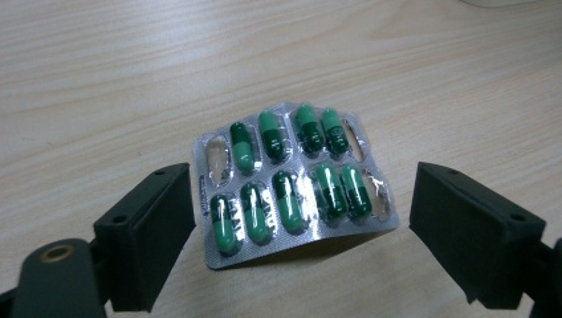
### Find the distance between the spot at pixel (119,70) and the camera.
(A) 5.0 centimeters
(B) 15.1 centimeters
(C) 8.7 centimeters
B

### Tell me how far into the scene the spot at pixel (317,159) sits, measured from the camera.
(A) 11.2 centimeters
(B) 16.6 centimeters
A

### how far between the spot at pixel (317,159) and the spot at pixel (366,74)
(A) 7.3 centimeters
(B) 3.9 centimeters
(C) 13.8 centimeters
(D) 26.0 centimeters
A

